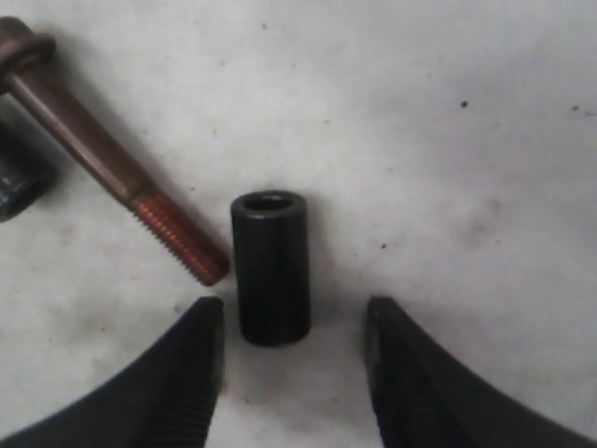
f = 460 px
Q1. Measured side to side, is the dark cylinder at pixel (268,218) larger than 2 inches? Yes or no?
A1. No.

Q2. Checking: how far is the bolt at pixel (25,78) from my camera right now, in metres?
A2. About 0.100 metres.

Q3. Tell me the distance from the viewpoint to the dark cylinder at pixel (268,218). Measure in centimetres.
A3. About 10.2 centimetres.

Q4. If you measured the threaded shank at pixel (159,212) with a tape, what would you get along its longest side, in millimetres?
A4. About 28 millimetres.

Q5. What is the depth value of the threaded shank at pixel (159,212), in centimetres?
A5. About 11.2 centimetres.

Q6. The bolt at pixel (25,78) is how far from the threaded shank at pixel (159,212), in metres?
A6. About 0.040 metres.

